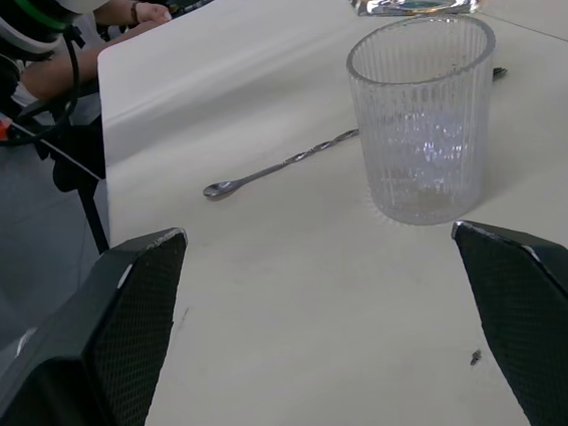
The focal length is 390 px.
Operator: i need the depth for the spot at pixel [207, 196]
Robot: It's 301 millimetres away.
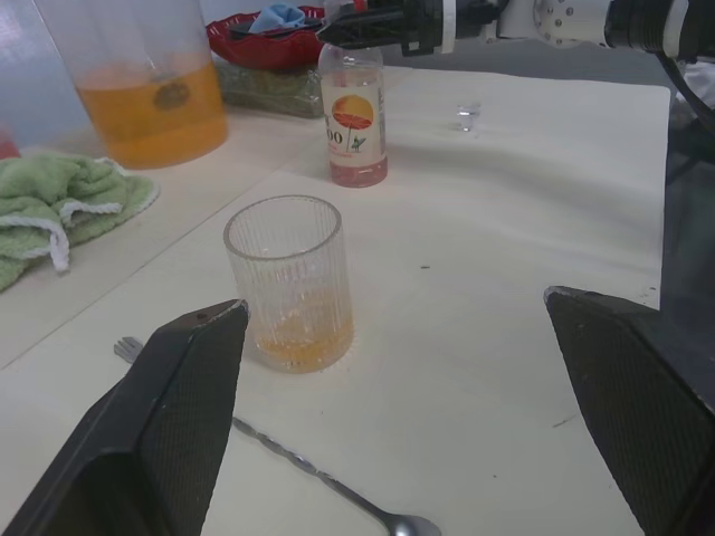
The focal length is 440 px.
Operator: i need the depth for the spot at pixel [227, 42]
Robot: It's 578 millimetres away.
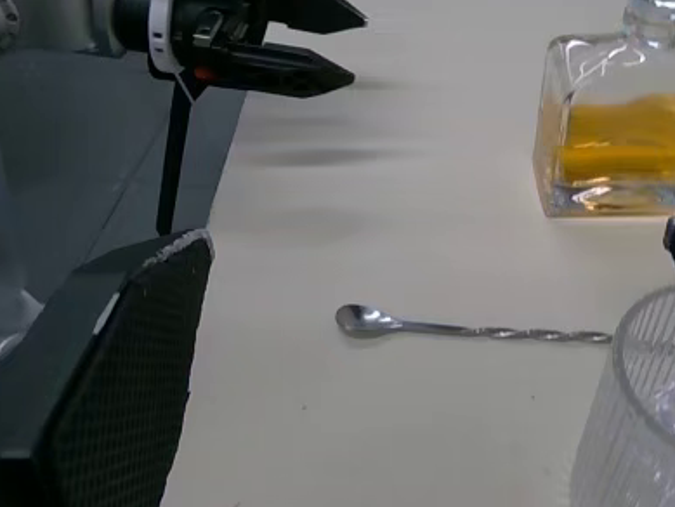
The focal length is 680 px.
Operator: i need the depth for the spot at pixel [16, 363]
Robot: It's 66 millimetres away.
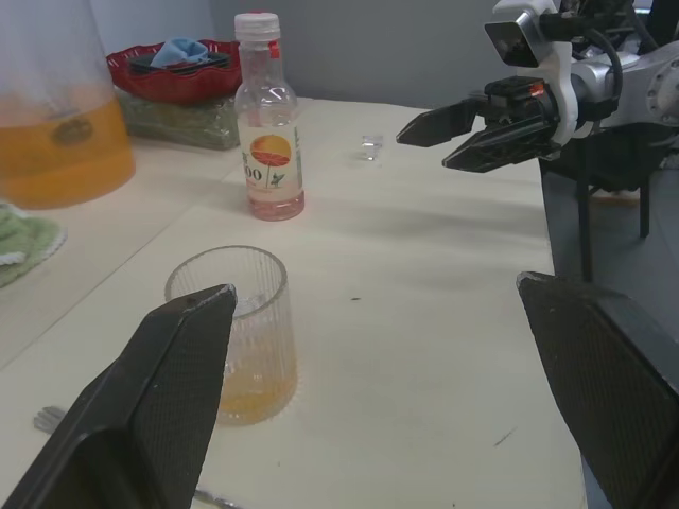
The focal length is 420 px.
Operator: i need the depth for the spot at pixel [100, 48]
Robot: It's 472 millimetres away.
